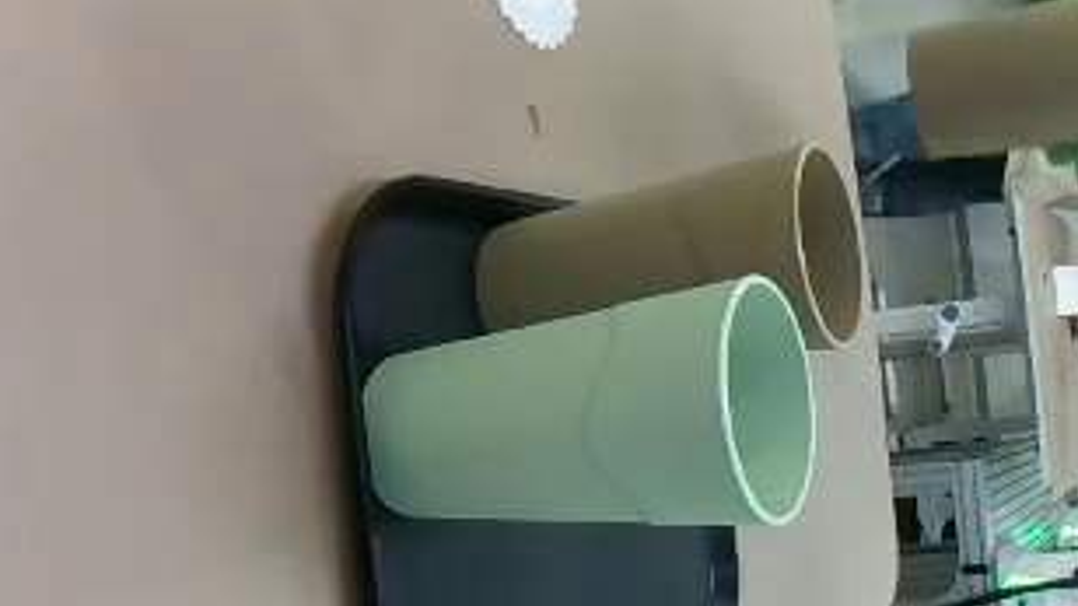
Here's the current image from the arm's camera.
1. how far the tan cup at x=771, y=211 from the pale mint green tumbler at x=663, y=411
11.7 centimetres
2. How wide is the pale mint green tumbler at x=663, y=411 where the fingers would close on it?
7.2 centimetres
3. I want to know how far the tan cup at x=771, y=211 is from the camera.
48.5 centimetres
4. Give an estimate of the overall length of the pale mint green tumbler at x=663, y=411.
17.0 centimetres
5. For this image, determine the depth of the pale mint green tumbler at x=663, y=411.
40.8 centimetres
